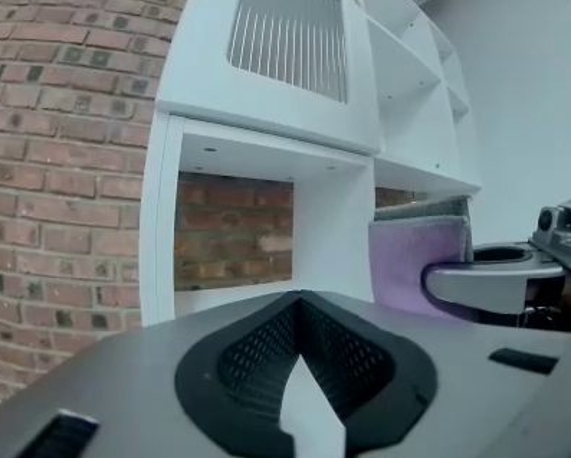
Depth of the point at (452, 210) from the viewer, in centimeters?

Around 13.7 cm

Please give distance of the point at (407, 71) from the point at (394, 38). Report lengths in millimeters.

Around 148 mm

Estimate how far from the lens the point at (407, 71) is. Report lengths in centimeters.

Around 45.9 cm

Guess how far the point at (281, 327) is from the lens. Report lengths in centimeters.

Around 9.7 cm

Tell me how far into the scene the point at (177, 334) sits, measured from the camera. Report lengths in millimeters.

Around 75 mm

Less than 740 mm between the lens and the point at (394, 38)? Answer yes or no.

Yes

